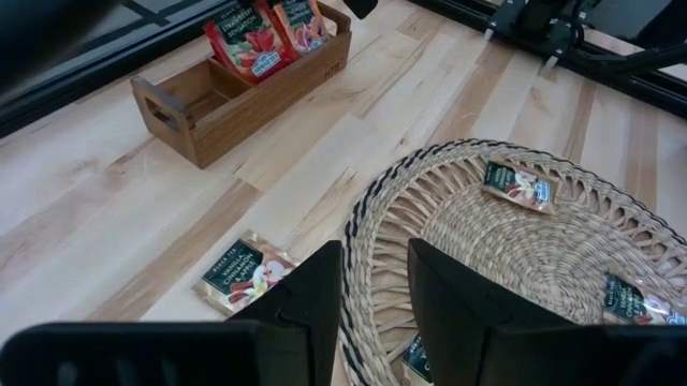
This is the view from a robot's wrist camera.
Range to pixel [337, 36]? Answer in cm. Approximately 40.9 cm.
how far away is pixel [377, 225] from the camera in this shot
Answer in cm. Approximately 30.1 cm.
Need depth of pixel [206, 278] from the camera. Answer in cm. Approximately 25.4 cm.
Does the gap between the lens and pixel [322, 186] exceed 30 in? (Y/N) N.
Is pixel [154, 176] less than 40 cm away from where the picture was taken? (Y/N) Y.
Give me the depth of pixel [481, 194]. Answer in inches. Approximately 13.4 in.
